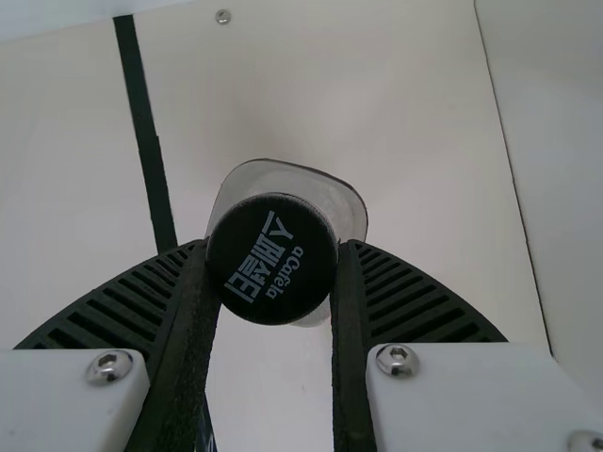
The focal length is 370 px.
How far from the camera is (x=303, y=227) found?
0.105 meters

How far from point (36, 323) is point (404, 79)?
0.389m

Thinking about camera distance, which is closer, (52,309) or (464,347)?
(464,347)

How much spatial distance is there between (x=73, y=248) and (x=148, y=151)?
0.107 meters

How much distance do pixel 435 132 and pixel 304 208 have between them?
26.2 cm

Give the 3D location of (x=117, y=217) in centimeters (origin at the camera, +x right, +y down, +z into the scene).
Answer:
(-16.2, -0.7, 32.3)

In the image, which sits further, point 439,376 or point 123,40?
point 123,40

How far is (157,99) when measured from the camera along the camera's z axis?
327 mm

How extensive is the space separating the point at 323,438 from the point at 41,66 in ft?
1.352

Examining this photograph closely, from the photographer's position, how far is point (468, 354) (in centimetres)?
6.5

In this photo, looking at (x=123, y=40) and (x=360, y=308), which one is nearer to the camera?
(x=360, y=308)

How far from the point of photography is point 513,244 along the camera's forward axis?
32.2 cm

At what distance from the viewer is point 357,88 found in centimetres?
32.7

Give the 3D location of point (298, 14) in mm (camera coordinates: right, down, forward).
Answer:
(-4, -189, 329)

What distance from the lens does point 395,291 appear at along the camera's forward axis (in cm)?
9.3

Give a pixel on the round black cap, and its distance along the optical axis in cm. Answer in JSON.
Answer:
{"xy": [271, 259], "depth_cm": 10.7}

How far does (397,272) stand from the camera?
0.324 feet

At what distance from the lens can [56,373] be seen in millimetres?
62
